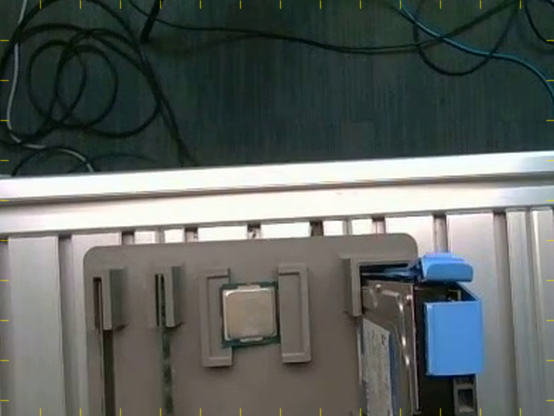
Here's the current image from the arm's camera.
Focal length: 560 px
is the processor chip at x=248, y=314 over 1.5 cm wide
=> Yes
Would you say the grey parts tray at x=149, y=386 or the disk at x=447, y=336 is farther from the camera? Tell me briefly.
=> The grey parts tray, I'd say.
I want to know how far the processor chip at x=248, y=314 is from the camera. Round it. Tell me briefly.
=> 34 cm.
